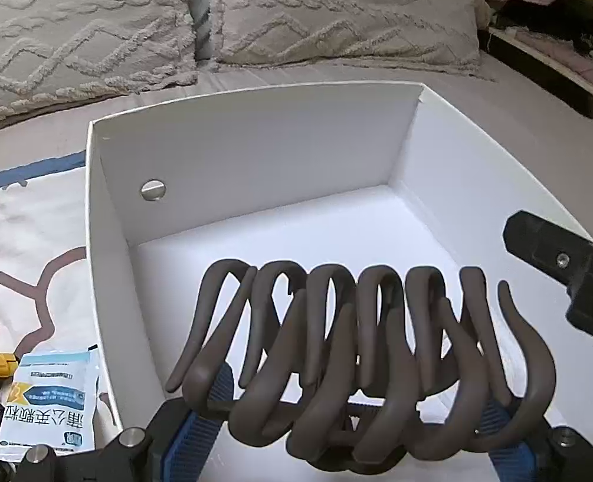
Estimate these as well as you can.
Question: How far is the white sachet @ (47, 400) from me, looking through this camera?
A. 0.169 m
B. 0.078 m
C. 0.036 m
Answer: A

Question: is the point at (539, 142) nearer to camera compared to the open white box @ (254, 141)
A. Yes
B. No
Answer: B

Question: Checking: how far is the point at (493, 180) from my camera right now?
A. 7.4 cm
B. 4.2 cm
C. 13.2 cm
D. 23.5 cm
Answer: D

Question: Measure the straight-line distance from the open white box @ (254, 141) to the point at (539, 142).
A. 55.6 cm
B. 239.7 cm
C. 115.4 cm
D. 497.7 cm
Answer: A

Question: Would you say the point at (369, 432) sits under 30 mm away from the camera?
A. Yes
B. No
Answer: B

